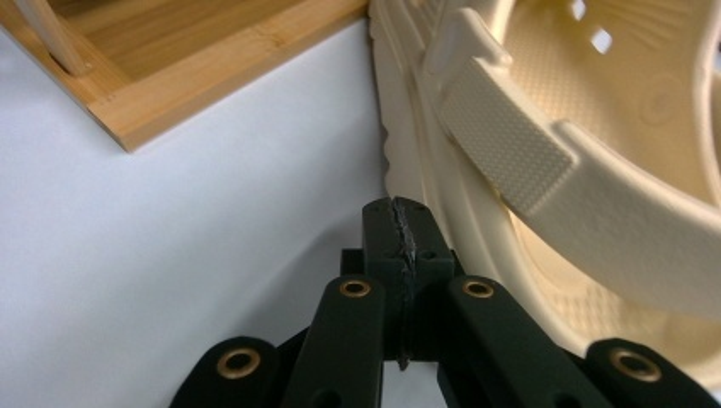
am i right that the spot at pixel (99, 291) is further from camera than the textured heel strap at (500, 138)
Yes.
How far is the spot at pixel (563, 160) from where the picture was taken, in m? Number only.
0.075
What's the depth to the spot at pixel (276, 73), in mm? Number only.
171
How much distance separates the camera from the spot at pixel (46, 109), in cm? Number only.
14.1
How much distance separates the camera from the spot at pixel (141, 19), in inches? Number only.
6.7
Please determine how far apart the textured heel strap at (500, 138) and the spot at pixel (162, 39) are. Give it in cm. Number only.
15.7
